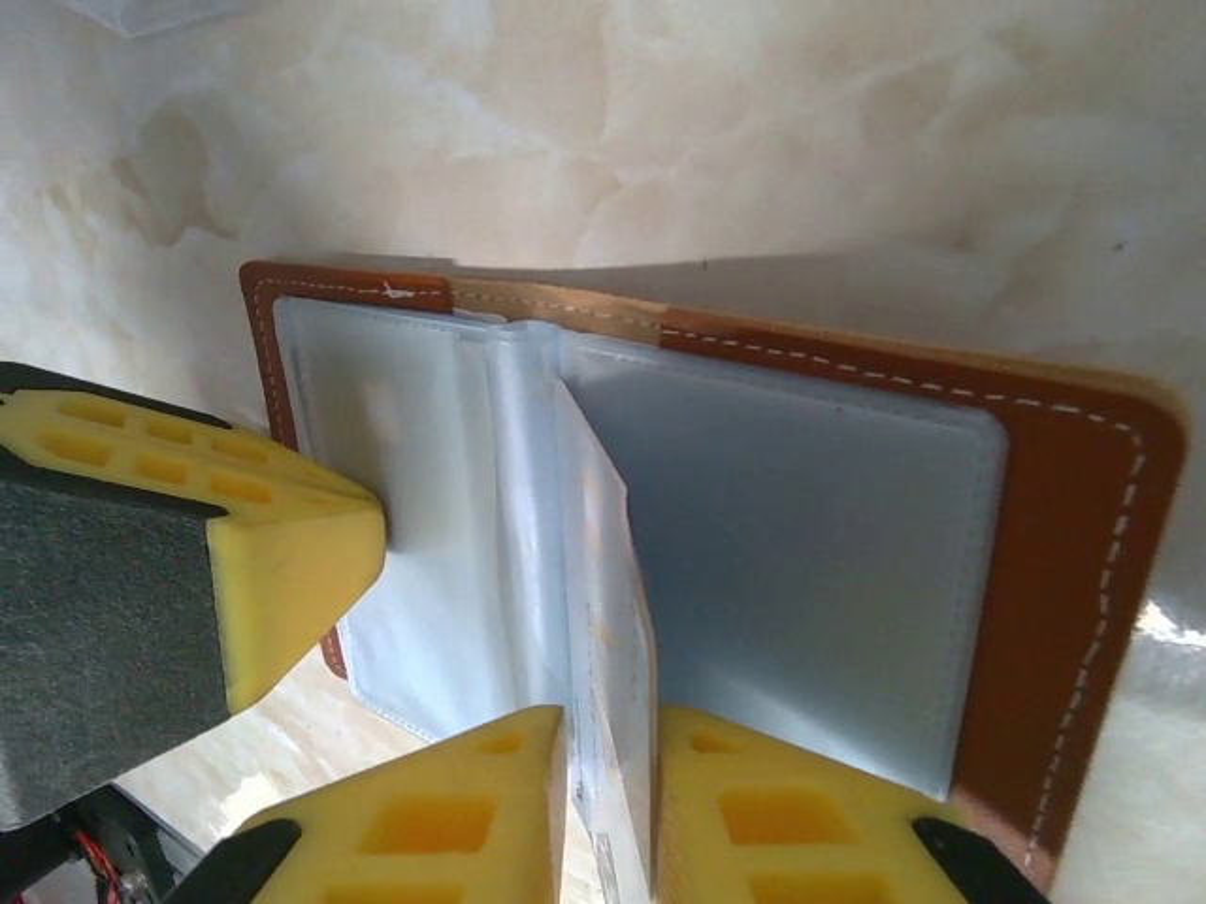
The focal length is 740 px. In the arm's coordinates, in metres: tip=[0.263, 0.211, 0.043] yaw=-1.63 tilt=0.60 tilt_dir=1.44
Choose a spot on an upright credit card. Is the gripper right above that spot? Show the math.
Upright credit card: pixel (607, 603)
Spot straight below the gripper: (712, 624)
Error right in the picture ≈ -0.010 m
Error up in the picture ≈ 0.008 m
Picture right, in the arm's axes = (cos(yaw), sin(yaw)) = (cos(-1.63), sin(-1.63)) = (-0.059, -0.998)
Picture up, in the arm's axes = (-sin(yaw), cos(yaw)) = (0.998, -0.059)
Move = error right * picture right + error up * picture up = -0.010 * (-0.059, -0.998) + 0.008 * (0.998, -0.059) = (0.009, 0.010) m
Target = tip + move = (0.263, 0.211) + (0.009, 0.010) = (0.272, 0.221) m
Distance to move = sqrt(0.009^2 + 0.010^2) = 0.013 m
Lined up (within 0.02 m)? 0.013 < 0.02, so yes
